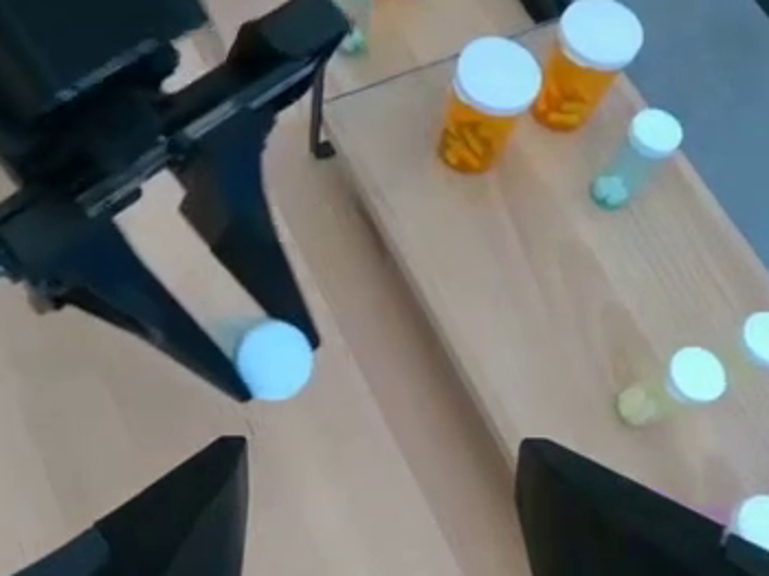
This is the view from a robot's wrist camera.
Tell me the sideways offset of the white cap @ 600,27 relative to the end effector.
0.146 meters right
how far to the bottle @ 653,135 from the fingertips
0.335 meters
How much more must the gripper move forward for its fingers to be level with the white cap @ 600,27?
0.328 meters
What vertical jog, in the end effector's frame, puts the fingertips in line with the white cap @ 600,27?
0.082 meters up
